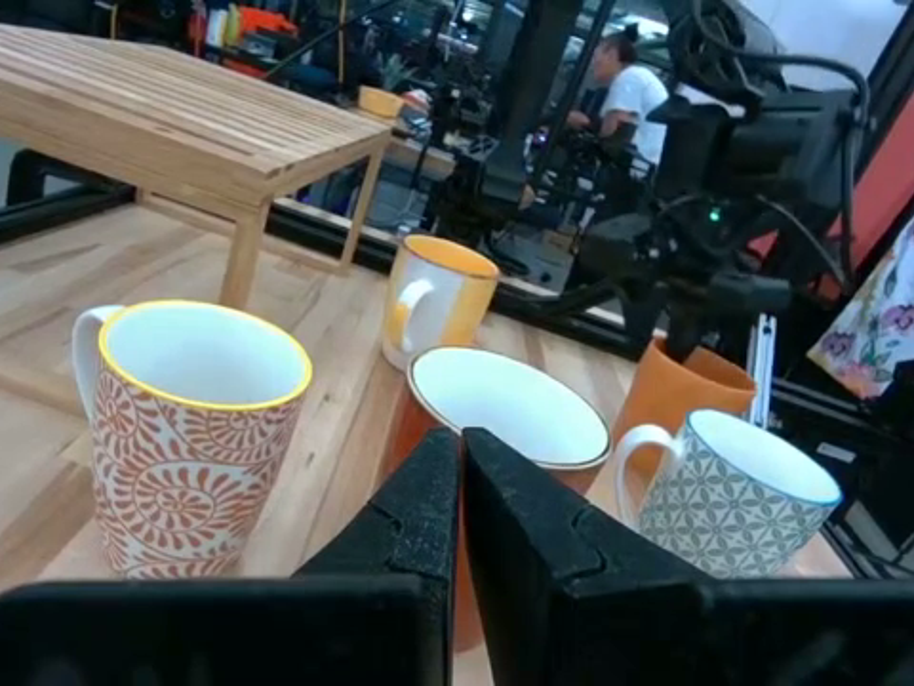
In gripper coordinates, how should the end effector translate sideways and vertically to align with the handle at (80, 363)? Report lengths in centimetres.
In the gripper's own frame, pointing the fingers straight at the handle at (80, 363) calls for a shift of 15.9 cm to the left and 4.7 cm down.
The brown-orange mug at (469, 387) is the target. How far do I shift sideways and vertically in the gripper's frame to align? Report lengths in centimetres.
The gripper should go 2.0 cm to the right and 5.8 cm down.
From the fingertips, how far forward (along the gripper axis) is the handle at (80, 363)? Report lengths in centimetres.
About 16.8 cm along the axis.
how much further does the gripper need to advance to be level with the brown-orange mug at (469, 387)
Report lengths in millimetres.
The brown-orange mug at (469, 387): 165 mm.
